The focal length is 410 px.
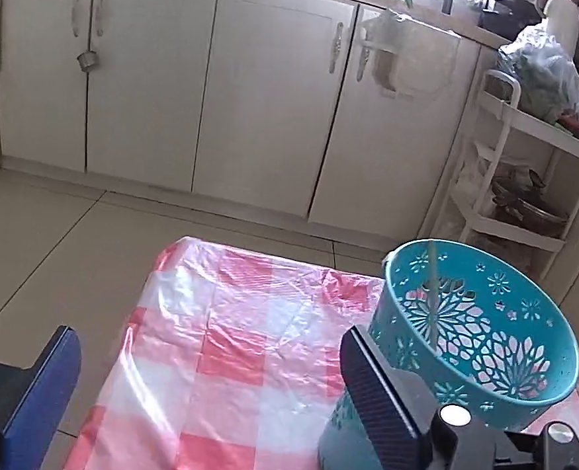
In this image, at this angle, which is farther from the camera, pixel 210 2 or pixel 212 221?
pixel 212 221

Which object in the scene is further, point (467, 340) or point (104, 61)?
point (104, 61)

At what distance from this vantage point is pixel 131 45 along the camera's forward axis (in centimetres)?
99.5

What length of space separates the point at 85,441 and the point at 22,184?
1.268 metres

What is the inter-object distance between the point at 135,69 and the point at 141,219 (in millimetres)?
459

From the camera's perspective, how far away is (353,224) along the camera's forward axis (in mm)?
1275

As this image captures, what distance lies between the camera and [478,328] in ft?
0.868

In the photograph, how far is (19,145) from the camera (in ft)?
3.796

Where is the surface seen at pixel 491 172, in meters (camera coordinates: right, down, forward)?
(0.510, -0.148, 0.917)

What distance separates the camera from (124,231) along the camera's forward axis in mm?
1123

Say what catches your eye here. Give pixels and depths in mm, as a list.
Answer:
- white trolley rack (523, 186): 1021 mm
- pale tiled floor (26, 258): 910 mm

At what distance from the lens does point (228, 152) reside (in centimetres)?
116.9

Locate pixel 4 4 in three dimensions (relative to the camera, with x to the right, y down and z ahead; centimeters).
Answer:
(-84.7, -73.2, 88.6)

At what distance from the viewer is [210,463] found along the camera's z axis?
0.242 metres

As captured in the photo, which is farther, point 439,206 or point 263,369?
point 439,206

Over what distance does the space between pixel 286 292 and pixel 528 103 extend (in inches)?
31.10

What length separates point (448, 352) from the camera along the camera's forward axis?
270 millimetres

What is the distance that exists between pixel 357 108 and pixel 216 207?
0.539 metres
